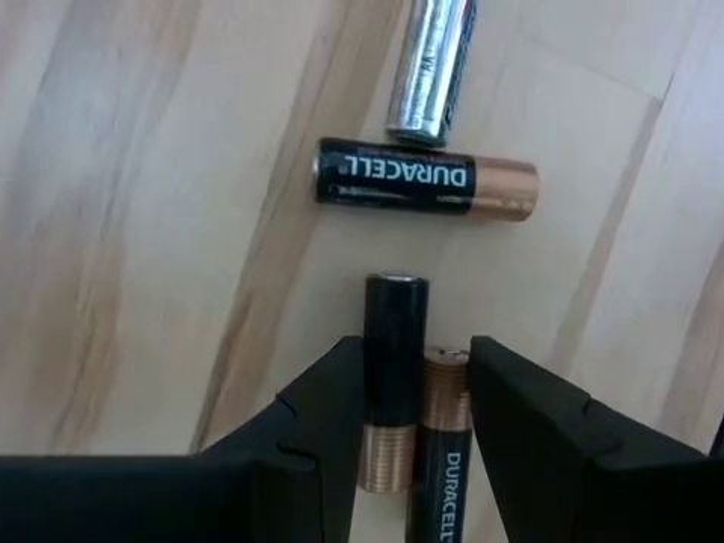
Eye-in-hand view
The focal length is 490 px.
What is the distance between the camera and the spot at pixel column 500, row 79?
Roughly 0.108 m.

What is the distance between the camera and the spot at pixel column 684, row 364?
Roughly 0.128 m.

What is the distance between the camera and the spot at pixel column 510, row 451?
Roughly 0.078 m.

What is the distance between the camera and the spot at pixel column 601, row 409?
Roughly 0.069 m.

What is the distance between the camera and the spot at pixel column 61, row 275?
Roughly 0.102 m.

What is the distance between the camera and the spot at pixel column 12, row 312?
Roughly 0.102 m.

